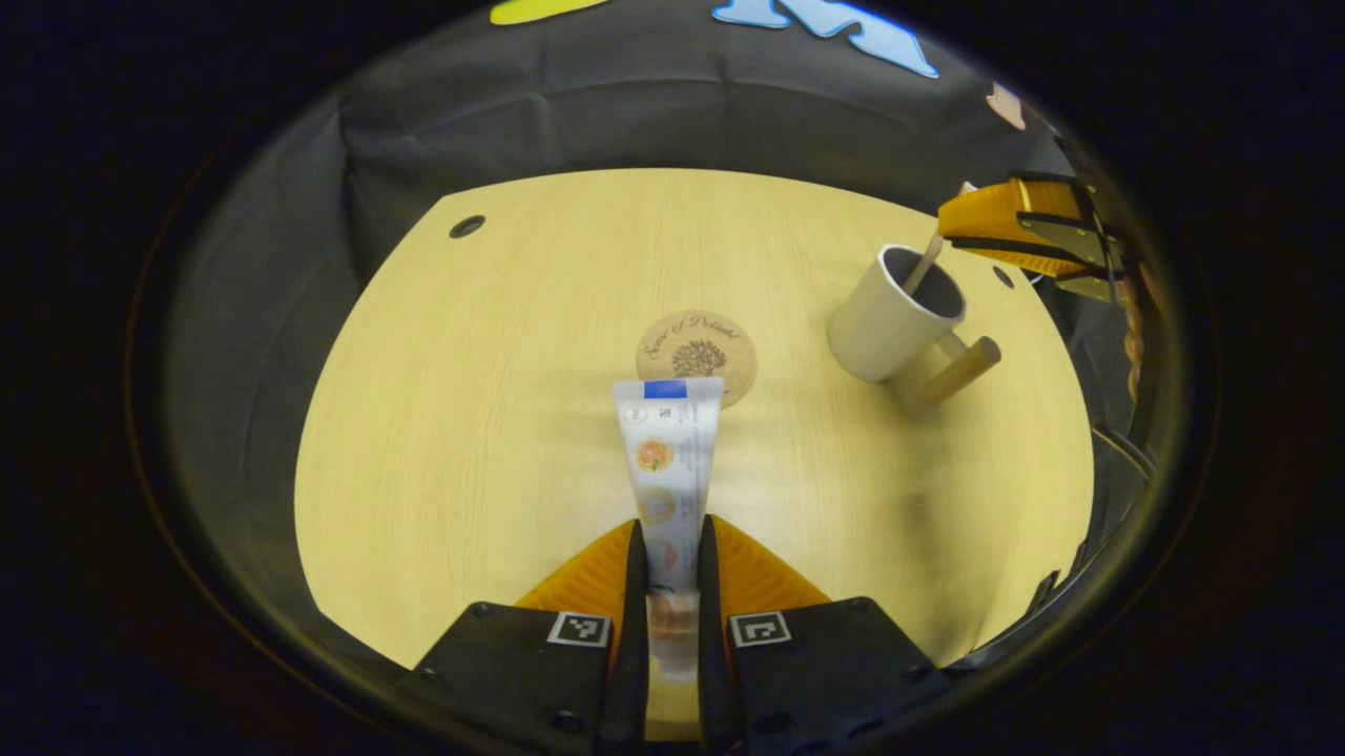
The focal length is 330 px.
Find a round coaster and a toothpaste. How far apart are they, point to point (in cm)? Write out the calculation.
Round coaster: pixel (694, 344), depth ≈ 33.8 cm
Toothpaste: pixel (665, 407), depth ≈ 11.1 cm
Difference in the image plane ≈ 5.8 cm
Depth difference = 33.8 - 11.1 = 22.7 cm
Total distance = √(difference in the image plane² + depth difference²) = √(5.8² + 22.7²) = 23.4 cm
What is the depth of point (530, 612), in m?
0.06
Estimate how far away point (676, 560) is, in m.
0.11
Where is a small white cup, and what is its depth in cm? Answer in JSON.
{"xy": [889, 323], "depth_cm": 23.7}
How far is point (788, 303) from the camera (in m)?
0.37
